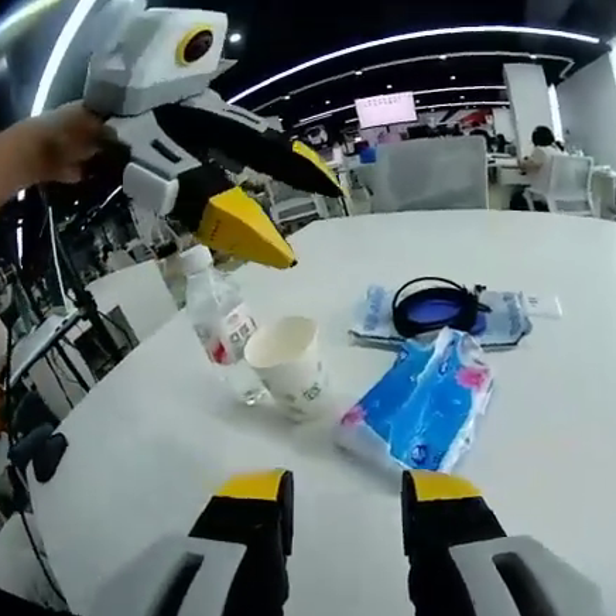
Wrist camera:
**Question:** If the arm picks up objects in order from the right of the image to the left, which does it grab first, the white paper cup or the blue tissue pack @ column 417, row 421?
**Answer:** The blue tissue pack

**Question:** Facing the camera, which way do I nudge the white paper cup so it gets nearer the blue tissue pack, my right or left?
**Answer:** Left

